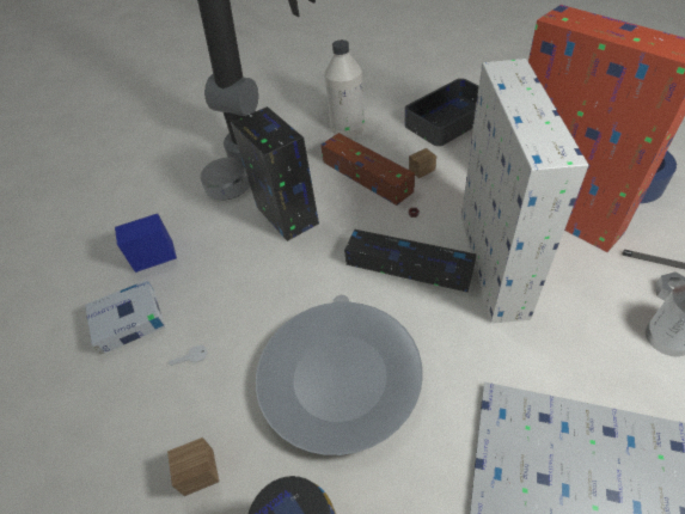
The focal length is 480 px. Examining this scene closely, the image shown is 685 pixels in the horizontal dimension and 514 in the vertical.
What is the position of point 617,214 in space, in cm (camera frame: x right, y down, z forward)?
(38.4, -5.9, 66.2)

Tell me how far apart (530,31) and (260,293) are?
96.3cm

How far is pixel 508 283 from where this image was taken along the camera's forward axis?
23.04 inches

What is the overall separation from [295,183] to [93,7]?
1.239 meters

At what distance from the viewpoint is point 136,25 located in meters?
1.397

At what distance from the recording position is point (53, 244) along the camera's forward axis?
2.730ft

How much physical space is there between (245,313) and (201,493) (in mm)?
242

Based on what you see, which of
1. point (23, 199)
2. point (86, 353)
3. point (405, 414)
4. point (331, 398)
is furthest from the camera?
point (23, 199)

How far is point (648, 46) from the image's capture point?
1.731 feet

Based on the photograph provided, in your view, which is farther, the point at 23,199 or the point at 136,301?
the point at 23,199

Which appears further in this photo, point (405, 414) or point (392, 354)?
point (392, 354)

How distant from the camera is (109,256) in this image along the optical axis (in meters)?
0.801

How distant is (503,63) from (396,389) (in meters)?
0.418

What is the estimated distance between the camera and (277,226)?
0.788 meters

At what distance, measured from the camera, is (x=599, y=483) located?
0.500m

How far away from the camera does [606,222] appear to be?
0.683 meters

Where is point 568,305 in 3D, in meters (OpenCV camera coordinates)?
(0.313, 0.067, 0.659)
